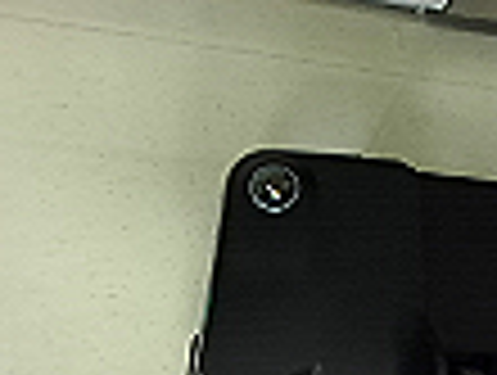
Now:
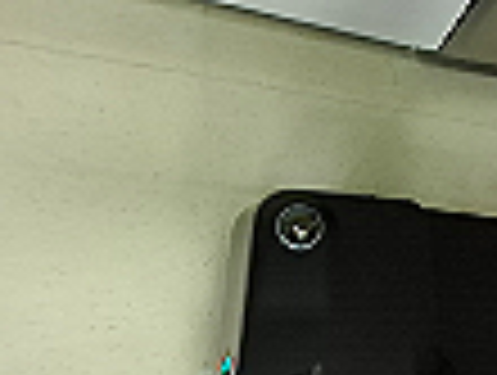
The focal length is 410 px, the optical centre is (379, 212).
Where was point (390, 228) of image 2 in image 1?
[374, 189]
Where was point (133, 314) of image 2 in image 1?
[131, 283]
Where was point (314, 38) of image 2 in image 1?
[314, 2]
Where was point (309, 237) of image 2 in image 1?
[284, 198]
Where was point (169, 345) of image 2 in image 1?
[166, 314]
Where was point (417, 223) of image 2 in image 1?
[409, 186]
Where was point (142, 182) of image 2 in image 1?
[139, 153]
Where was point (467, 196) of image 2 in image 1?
[479, 165]
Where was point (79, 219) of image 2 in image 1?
[78, 189]
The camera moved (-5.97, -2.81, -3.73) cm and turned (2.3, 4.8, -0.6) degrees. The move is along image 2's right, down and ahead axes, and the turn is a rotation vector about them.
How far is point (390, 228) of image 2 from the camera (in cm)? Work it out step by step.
Match in image 1: (374, 189)
Lens distortion: small
Without the rotation = (374, 189) rotated by (-2.3, -4.8, 0.6) degrees = (340, 205)
Disparity in x = 340 - 390 = -50 px
Pixels from centre = 340 - 379 = -39 px
Depth = (focal length × move right - pixels from centre × move ahead) / disparity = (410 × (-5.97) - (-39) × (-3.73)) / (-50) = (-2447.7 - 145.47) / (-50) = -2593.17 / (-50) = 51.9 cm
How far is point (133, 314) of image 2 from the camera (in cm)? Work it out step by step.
Match in image 1: (131, 283)
Lens distortion: small
Without the rotation = (131, 283) rotated by (-2.3, -4.8, 0.6) degrees = (78, 302)
Disparity in x = 78 - 133 = -55 px
Pixels from centre = 78 - 379 = -301 px
Depth = (focal length × move right - pixels from centre × move ahead) / disparity = (410 × (-5.97) - (-301) × (-3.73)) / (-55) = (-2447.7 - 1122.73) / (-55) = -3570.43 / (-55) = 64.9 cm
